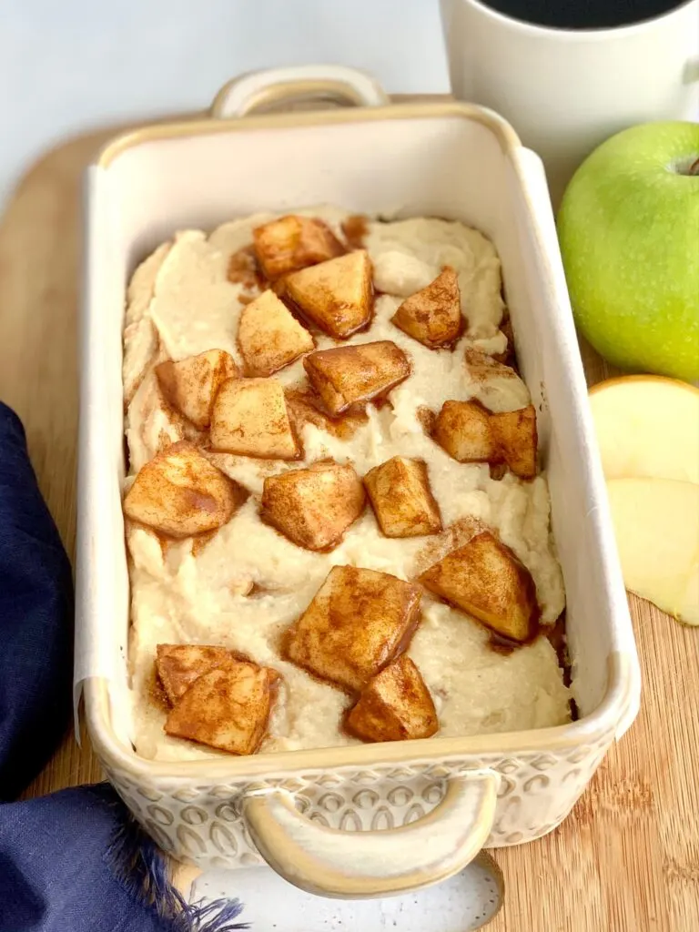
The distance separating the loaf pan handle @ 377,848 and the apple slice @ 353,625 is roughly 8 cm.
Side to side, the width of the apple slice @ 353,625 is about 3 cm.
